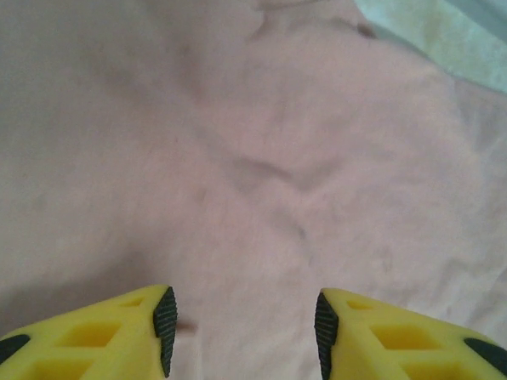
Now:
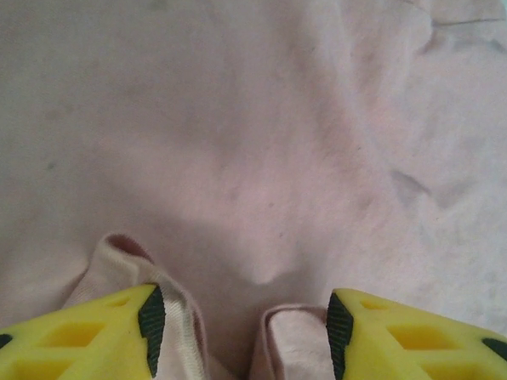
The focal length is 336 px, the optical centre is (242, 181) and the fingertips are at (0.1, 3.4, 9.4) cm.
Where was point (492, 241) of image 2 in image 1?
[379, 215]
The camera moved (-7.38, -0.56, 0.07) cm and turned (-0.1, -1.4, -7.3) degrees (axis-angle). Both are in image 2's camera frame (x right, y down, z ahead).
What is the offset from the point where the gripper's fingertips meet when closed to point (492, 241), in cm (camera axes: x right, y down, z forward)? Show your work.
Match in image 1: (379, 215)
Lens distortion: small
With the camera's turn undone = (379, 215) rotated by (0.1, 1.4, 7.3) degrees = (383, 233)
Parallax in x = 383 - 492 = -109 px
Pixels from centre = 383 - 242 = 141 px
Depth = (focal length * move right - pixels from centre * move ahead) / parallax = (336 * (-7.38) - 141 * 0.07) / (-109) = (-2479.68 - 9.87) / (-109) = -2489.55 / (-109) = 22.8 cm
Right of the camera ≈ 17.2 cm
Down from the camera ≈ 4.2 cm
Offset = (right, down, depth) - fingertips = (17.2, 4.2, 22.8) - (0.1, 3.4, 9.4) = (17.1, 0.8, 13.4) cm
Would the fingertips close on that exact spot? no
